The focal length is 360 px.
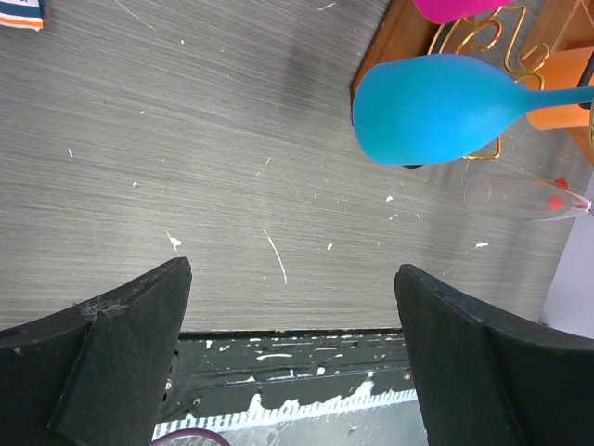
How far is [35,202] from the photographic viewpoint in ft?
1.000

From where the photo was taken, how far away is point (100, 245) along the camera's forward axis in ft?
1.105

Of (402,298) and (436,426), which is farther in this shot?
(402,298)

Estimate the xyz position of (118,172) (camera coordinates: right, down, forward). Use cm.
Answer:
(-16.3, -4.8, 32.8)

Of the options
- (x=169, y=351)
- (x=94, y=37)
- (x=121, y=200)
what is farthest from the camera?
(x=121, y=200)

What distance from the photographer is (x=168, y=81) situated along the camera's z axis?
0.329 metres

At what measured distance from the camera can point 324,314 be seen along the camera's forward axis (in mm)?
486

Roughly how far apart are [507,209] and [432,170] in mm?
202

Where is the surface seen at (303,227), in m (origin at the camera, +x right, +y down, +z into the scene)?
(0.007, 0.003, 0.436)

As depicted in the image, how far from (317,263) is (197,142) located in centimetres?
20.7

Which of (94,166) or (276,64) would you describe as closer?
(94,166)

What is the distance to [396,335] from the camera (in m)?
0.566

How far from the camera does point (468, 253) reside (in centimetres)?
59.8

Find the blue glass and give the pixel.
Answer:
(431, 106)

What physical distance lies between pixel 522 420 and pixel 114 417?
9.1cm

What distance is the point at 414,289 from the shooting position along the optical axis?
0.126m

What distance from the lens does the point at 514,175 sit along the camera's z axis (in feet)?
1.991
